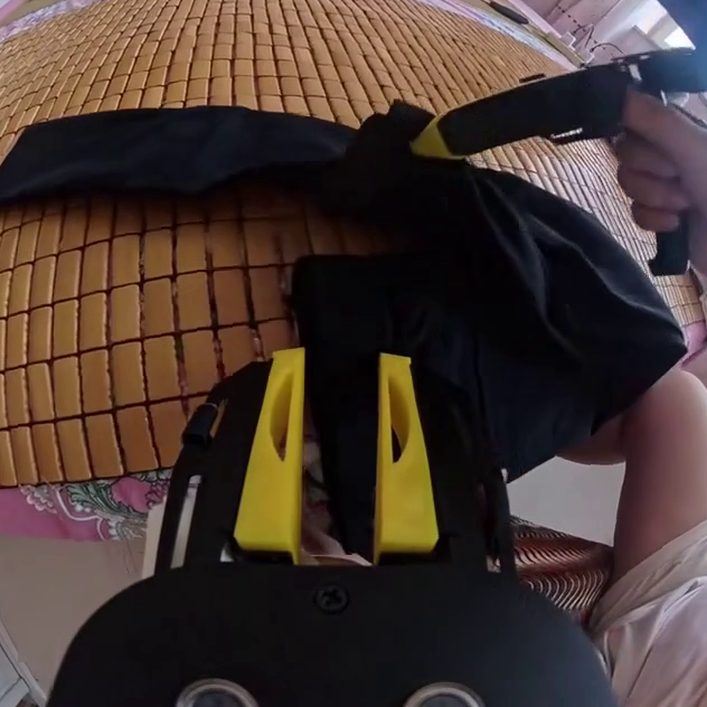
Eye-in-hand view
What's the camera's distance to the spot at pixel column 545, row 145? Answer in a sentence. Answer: The spot at pixel column 545, row 145 lies at roughly 15.0 in from the camera.
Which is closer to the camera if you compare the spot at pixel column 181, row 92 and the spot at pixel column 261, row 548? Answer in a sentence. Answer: Between the spot at pixel column 181, row 92 and the spot at pixel column 261, row 548, the one that comes first in depth is the spot at pixel column 261, row 548.
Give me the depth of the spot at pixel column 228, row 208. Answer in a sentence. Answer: Relative to the camera, the spot at pixel column 228, row 208 sits at a depth of 8.0 in.
